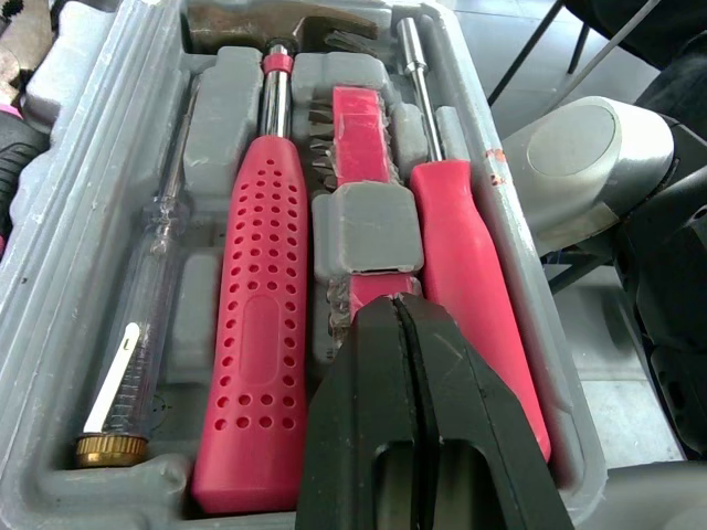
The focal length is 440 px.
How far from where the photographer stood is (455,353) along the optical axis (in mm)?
70

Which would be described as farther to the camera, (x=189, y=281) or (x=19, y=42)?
(x=19, y=42)

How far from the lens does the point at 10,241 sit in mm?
99

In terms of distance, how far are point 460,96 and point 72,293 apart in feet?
0.451

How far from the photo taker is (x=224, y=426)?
8.7 cm

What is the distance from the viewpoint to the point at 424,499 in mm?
63

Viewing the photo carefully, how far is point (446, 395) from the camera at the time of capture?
0.062 m

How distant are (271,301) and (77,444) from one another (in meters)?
0.047

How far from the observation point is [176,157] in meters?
0.129

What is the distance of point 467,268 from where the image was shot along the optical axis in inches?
4.43

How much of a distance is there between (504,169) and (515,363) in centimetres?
6.8

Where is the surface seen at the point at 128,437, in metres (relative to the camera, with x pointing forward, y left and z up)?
(0.083, 0.044, -0.032)

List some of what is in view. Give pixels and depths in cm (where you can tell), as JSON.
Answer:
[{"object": "clear tester", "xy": [137, 364]}, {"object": "hammer", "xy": [260, 330], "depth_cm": 9.8}]

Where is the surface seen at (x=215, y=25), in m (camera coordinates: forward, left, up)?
(0.162, 0.054, 0.093)

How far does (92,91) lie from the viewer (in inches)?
5.02

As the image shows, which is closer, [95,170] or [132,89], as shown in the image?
[95,170]

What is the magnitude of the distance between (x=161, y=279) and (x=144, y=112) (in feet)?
0.193

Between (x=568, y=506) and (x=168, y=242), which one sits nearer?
(x=568, y=506)
